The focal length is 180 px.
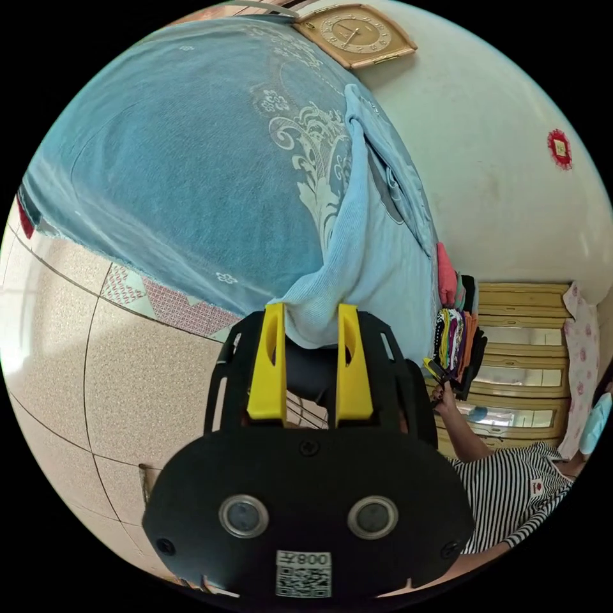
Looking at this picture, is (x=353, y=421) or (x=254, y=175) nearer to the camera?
(x=353, y=421)

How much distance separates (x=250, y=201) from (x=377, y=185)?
0.369 meters

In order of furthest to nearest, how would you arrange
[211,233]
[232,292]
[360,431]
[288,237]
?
[232,292] → [288,237] → [211,233] → [360,431]

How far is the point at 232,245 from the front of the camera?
0.523 ft

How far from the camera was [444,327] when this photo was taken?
115.5 centimetres

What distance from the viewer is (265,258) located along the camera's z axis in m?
0.183

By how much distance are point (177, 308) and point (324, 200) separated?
2.459 ft

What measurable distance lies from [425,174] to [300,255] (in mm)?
1450

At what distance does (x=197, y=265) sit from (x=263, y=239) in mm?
87

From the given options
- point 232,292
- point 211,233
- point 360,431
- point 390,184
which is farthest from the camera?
point 390,184

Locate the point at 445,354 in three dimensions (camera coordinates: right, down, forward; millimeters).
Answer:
(1039, 333, 1120)

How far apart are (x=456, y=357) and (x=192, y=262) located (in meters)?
1.615

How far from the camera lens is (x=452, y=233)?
4.314 ft

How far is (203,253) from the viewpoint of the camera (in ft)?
0.505

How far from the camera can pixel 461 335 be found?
3.608 feet

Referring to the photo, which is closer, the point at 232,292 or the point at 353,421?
the point at 353,421

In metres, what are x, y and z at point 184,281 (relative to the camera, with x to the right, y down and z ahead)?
(-0.251, -0.059, 0.305)

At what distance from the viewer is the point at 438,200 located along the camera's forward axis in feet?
3.522

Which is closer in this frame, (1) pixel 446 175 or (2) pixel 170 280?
(2) pixel 170 280

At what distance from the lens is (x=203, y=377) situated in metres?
0.754

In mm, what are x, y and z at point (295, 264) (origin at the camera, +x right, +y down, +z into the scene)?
(-16, -54, 203)

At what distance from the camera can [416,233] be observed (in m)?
0.604

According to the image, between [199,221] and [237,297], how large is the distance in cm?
14.7
